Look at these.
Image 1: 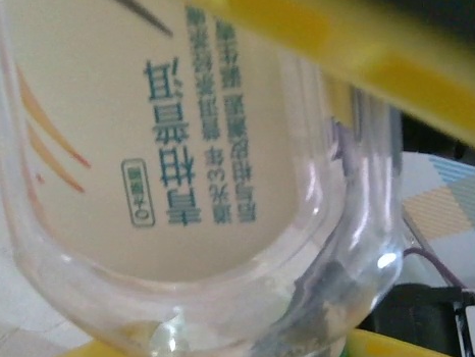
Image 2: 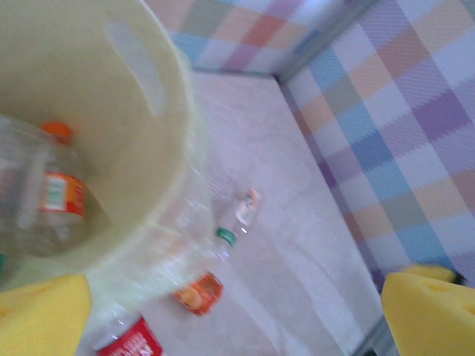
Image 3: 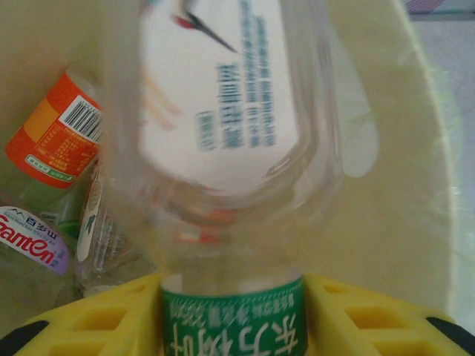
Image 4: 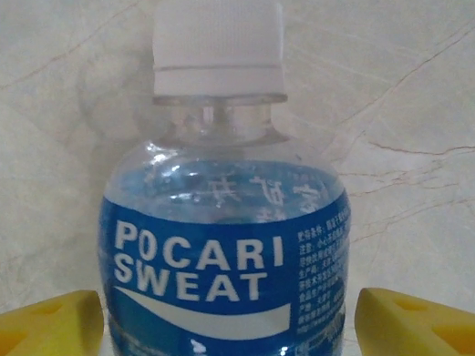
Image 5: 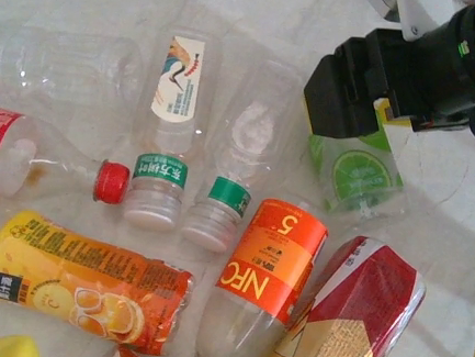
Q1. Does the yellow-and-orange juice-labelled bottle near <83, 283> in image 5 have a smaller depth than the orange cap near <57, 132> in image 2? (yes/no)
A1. yes

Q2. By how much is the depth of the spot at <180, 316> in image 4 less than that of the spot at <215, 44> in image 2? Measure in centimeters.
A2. 58.5cm

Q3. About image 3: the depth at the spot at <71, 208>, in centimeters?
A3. roughly 25.9cm

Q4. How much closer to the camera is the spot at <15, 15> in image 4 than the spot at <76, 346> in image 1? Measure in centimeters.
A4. 14.6cm

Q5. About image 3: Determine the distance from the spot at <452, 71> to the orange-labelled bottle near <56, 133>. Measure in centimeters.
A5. roughly 64.8cm

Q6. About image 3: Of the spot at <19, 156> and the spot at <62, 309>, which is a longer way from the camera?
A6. the spot at <19, 156>

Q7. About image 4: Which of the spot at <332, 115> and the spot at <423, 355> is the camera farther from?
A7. the spot at <332, 115>

